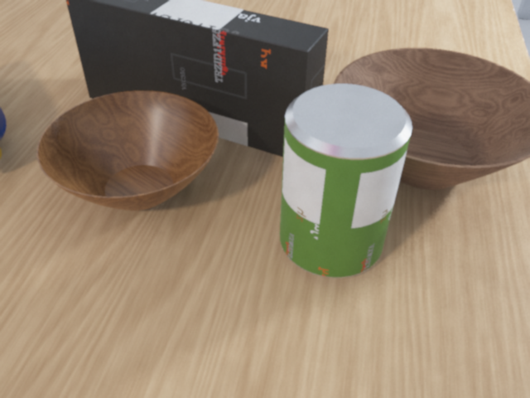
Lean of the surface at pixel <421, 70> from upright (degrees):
37 deg
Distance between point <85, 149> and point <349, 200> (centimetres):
22cm
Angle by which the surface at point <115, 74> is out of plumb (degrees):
0 deg
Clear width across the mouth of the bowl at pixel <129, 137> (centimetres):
13cm
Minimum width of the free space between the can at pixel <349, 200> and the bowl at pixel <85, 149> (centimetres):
5cm
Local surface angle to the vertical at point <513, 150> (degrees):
38 deg
